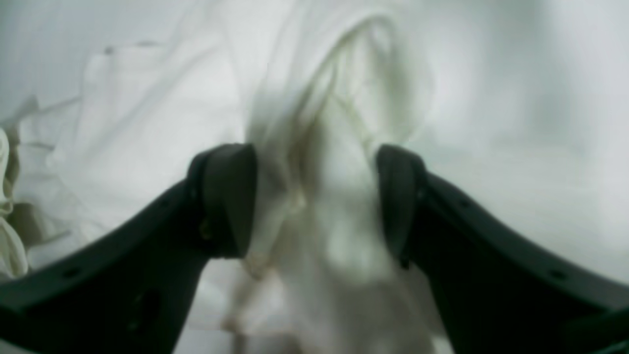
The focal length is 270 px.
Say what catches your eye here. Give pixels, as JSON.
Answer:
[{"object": "T-shirt", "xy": [148, 122]}]

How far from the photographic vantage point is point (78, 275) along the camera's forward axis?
52 millimetres

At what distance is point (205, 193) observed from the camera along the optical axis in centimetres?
7.6
